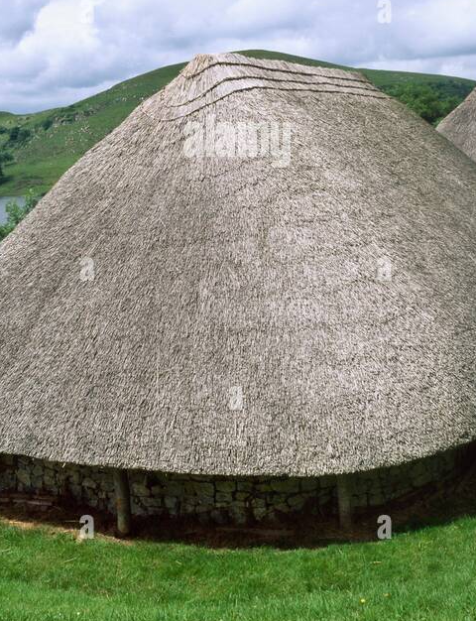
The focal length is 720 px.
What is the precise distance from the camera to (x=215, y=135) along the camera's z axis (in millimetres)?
11261

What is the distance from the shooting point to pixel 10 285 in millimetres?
11368

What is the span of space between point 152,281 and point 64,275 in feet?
5.29

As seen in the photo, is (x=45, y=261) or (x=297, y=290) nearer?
(x=297, y=290)

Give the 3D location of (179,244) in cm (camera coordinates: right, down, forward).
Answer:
(-84, -97, 1031)

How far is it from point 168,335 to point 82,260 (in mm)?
2202

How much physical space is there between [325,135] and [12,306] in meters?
5.71

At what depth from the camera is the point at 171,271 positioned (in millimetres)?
10128

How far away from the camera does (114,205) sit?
37.3 ft

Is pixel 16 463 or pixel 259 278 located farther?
pixel 16 463

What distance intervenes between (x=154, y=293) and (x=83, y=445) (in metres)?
2.16

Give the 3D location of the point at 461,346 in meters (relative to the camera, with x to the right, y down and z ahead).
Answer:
(2.89, 0.43, 9.52)

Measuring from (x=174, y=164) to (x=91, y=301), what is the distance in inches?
102

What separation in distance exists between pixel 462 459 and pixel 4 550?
6.55 metres

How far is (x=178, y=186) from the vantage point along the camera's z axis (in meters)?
10.9

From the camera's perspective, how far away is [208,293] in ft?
32.0

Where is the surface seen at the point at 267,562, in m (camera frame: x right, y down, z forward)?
(0.34, 2.92, 9.14)

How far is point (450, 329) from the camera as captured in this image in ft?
31.4

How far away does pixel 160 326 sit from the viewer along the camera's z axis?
974 cm

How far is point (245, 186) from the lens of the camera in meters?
10.5

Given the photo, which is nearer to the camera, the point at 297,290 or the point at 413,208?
the point at 297,290
